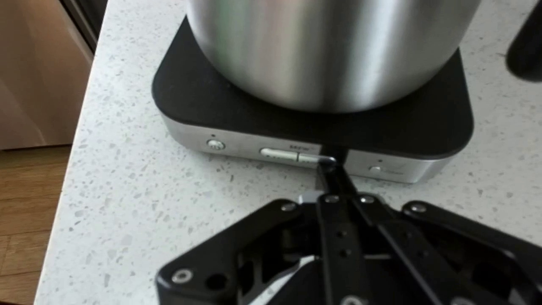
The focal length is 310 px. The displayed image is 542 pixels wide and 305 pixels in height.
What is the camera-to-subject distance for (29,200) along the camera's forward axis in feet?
3.677

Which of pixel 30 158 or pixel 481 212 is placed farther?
pixel 30 158

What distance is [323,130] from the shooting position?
157 millimetres

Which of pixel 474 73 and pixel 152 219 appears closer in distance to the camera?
pixel 152 219

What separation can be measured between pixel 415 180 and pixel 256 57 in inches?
4.19

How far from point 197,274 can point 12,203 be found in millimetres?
1381

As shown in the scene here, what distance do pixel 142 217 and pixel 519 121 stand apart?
24.4 centimetres

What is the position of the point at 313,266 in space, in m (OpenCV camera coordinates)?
(0.012, 0.033, 0.092)

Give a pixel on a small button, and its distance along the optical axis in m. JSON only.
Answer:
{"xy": [375, 169], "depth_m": 0.163}

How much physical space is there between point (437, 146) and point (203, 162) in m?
0.128

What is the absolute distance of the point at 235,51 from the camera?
144mm

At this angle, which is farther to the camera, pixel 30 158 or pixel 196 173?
pixel 30 158

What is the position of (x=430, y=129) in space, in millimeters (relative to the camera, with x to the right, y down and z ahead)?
(80, -12, 157)

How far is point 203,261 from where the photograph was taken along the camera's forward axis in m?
0.091

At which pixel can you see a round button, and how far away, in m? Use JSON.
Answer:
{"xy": [216, 145], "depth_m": 0.169}

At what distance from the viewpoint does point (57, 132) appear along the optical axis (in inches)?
45.75

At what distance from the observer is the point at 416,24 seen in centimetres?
12.3

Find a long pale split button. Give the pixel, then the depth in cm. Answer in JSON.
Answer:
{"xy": [280, 154], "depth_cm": 16.6}

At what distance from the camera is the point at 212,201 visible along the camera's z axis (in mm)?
175

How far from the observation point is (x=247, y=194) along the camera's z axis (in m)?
0.177
